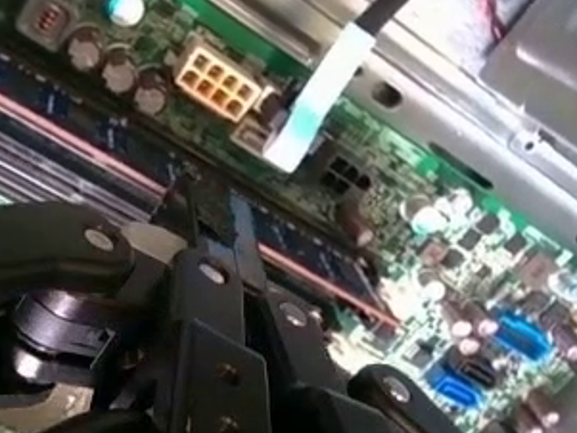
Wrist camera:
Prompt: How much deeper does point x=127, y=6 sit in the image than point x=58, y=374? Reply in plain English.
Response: Estimated 6.5 centimetres.

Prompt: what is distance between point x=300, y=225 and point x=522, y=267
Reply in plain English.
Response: Approximately 7.4 centimetres.

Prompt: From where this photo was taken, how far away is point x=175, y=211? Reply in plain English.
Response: Looks like 14.6 centimetres.

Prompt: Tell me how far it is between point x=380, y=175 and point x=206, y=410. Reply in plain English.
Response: Roughly 13.7 centimetres.

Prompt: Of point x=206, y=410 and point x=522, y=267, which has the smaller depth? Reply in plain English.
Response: Should be point x=206, y=410.

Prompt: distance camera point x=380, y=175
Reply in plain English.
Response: That's 21.1 centimetres.

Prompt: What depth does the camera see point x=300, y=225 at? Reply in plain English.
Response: About 20.1 centimetres.

